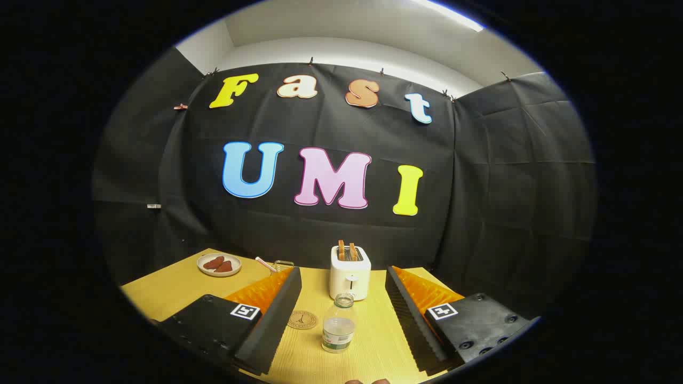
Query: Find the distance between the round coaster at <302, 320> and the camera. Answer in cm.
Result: 35.8
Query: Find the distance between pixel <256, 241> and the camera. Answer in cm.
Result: 78.4
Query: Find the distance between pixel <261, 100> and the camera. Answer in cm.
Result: 78.8
